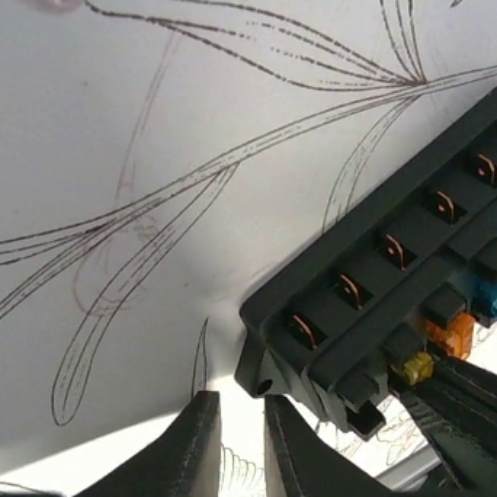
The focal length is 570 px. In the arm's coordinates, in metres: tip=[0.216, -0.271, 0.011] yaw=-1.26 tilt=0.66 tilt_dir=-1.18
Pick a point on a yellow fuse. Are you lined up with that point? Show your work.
Yellow fuse: at (419, 368)
Where the gripper would land if lowered vertically: (210, 388)
Gap right in the image ≈ 0.037 m
Gap up in the image ≈ 0.017 m
Image right, in the arm's axes = (cos(yaw), sin(yaw)) = (cos(-1.26), sin(-1.26)) = (0.306, -0.952)
Image up, in the arm's axes = (-sin(yaw), cos(yaw)) = (0.952, 0.306)
Move = gap right · image right + gap up · image up = 0.037 · (0.306, -0.952) + 0.017 · (0.952, 0.306) = (0.028, -0.030) m
Target = tip + move = (0.216, -0.271) + (0.028, -0.030) = (0.244, -0.301) m
Length of the move = √(0.028² + (-0.030)²) = 0.041 m
Lined up (within 0.02 m)? 0.041 ≥ 0.02, so no
